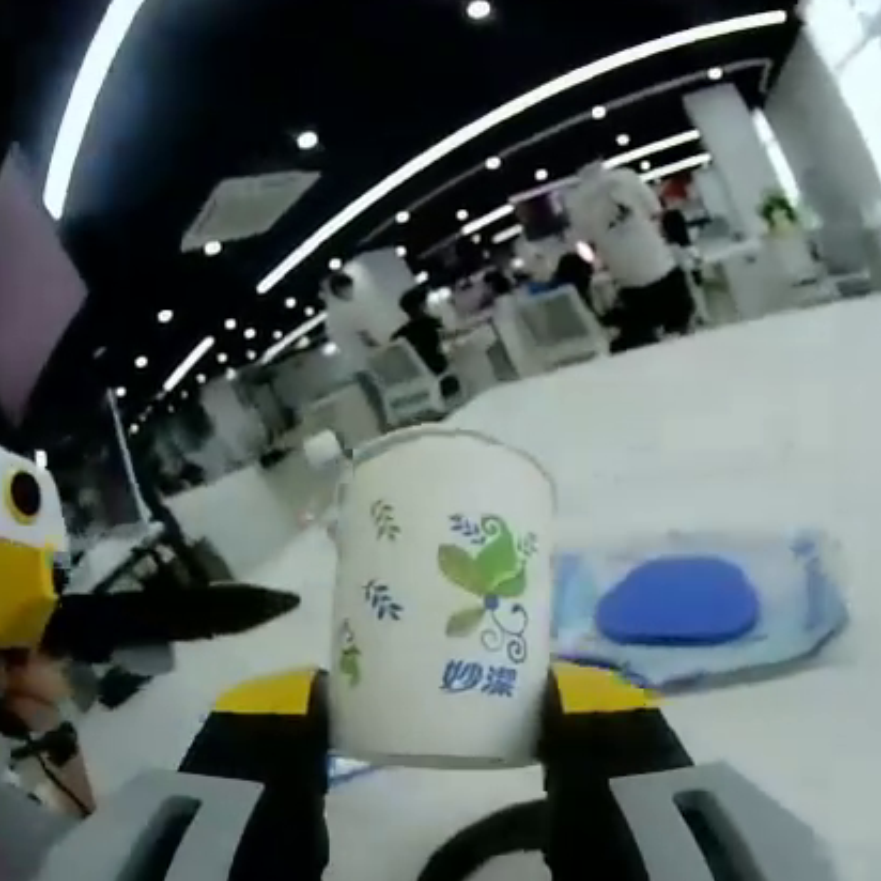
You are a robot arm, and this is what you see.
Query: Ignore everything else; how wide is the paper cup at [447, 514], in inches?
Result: 1.9 in
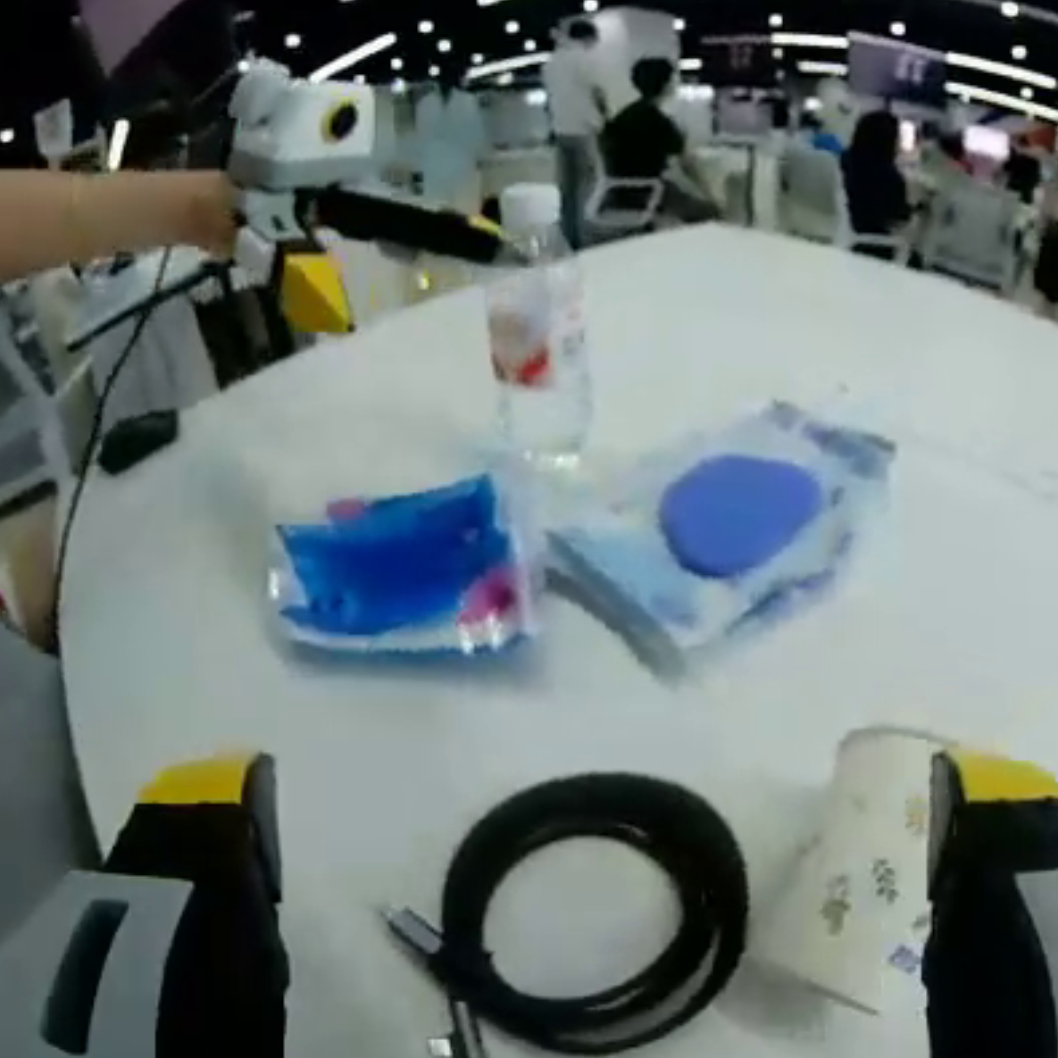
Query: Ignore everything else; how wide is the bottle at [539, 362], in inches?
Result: 2.1 in
